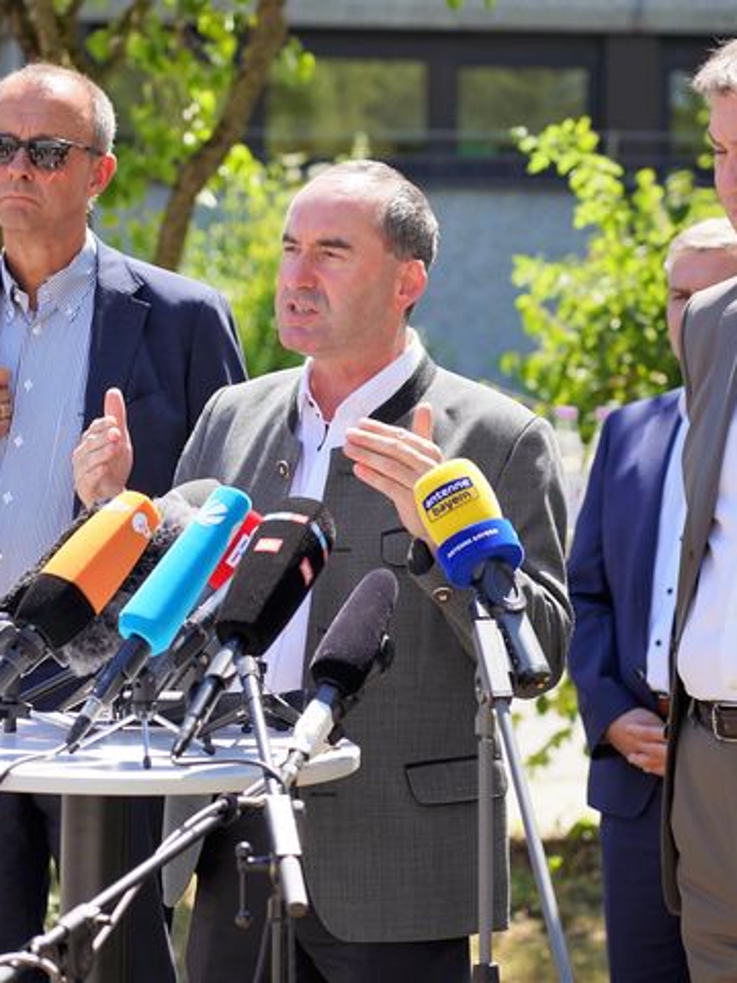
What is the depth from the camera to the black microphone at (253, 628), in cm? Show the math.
Edges: (317, 503), (173, 755)
Real size parallel to the image plane ≈ 44.3 cm
Apparent size = √((317 - 173)² + (755 - 503)²) = 290 px
Focal length ≈ 2240 px
Distance = focal length · real size / apparent size = 2240 · 44.3 / 290 = 342.2 cm
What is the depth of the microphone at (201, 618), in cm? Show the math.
Edges: (261, 521), (156, 689)
Real size parallel to the image plane ≈ 31.6 cm
Apparent size = √((261 - 156)² + (689 - 521)²) = 198 px
Distance = focal length · real size / apparent size = 2240 · 31.6 / 198 = 357.5 cm
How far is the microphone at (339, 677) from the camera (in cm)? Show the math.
Edges: (396, 580), (281, 775)
Real size parallel to the image plane ≈ 34.5 cm
Apparent size = √((396 - 281)² + (775 - 580)²) = 226 px
Distance = focal length · real size / apparent size = 2240 · 34.5 / 226 = 341.9 cm
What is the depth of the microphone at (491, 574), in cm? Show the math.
Edges: (431, 468), (548, 686)
Real size parallel to the image plane ≈ 38.7 cm
Apparent size = √((548 - 431)² + (686 - 468)²) = 247 px
Distance = focal length · real size / apparent size = 2240 · 38.7 / 247 = 351.0 cm
